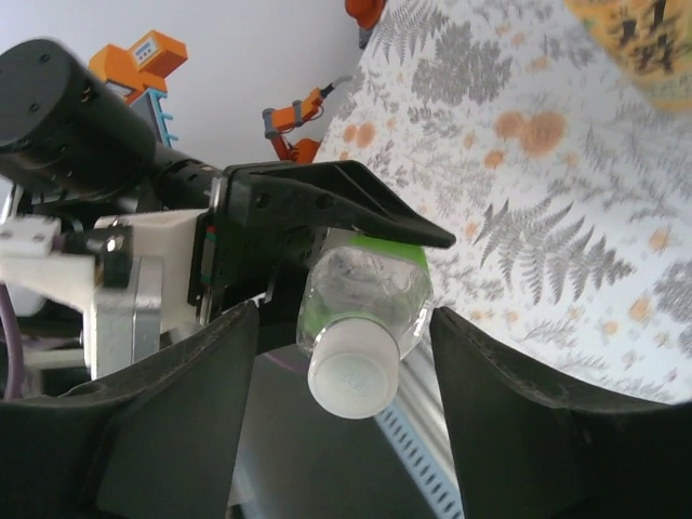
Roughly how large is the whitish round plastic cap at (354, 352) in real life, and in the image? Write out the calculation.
True size ≈ 3.8 cm
Opposite edges: (349, 417), (358, 318)
Apparent size = √((358 − 349)² + (417 − 318)²) = 99 px
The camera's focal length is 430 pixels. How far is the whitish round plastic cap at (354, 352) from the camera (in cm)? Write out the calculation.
Distance = focal length × true size / apparent size = 430 × 3.8 / 99 = 16.5 cm
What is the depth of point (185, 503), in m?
0.086
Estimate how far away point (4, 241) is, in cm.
14.5
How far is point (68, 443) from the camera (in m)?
0.051
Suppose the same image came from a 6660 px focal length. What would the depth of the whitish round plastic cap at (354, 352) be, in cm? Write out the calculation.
Distance = focal length × true size / apparent size = 6660 × 3.8 / 99 = 255.6 cm
